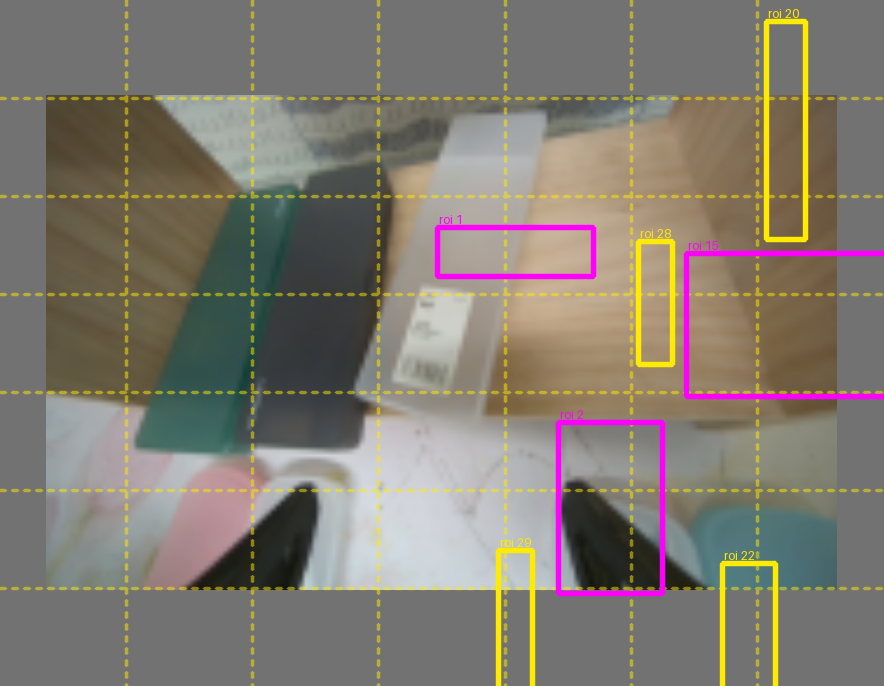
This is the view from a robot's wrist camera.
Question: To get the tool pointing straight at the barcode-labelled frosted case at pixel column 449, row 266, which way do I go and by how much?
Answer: Just 0.2 inches right and 1.9 inches up.

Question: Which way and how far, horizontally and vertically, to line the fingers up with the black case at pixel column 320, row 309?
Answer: Adjust 3.0 inches left and 0.9 inches up.

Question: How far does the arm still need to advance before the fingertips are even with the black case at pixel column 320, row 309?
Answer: About 4.0 inches.

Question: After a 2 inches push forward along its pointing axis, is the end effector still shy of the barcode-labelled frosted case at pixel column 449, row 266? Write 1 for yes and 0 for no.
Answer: 1

